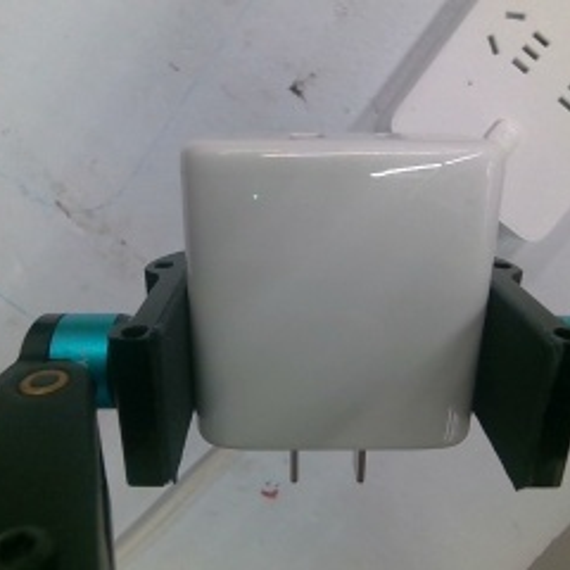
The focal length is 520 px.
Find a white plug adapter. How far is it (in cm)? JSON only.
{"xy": [340, 226], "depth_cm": 8.4}
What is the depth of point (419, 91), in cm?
21.2
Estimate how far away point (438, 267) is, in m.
0.09
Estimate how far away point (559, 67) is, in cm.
21.0
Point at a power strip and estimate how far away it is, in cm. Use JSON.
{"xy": [564, 67], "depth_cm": 21.0}
